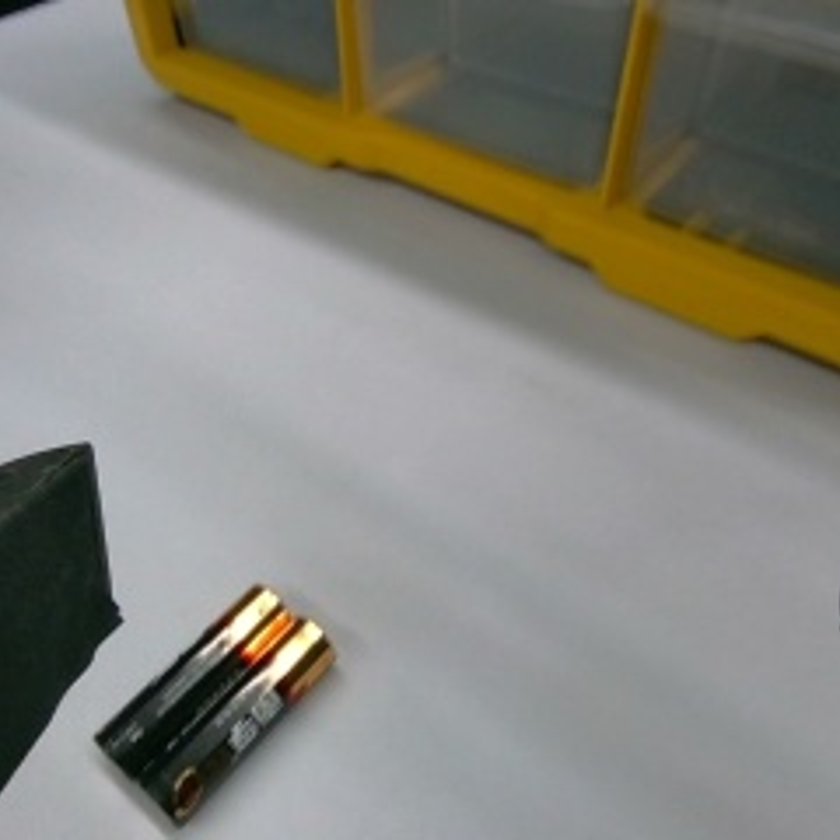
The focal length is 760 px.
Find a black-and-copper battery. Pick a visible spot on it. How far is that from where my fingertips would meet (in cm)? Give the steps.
Where the fingertips would meet: pixel (464, 464), depth: about 11.2 cm
Black-and-copper battery: pixel (208, 708), depth: about 16.6 cm
Forward = object depth - fingertip depth = 16.6 - 11.2 = 5.4 cm
Right of the fingertips: about -5.2 cm
Down from the fingertips: about 5.7 cm
Distance = sqrt(forward^2 + right^2 + down^2) = sqrt(5.4^2 + (-5.2)^2 + 5.7^2) = 9.4 cm
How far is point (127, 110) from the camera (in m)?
0.386
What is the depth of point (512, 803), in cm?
15.9
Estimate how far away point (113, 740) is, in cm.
15.9
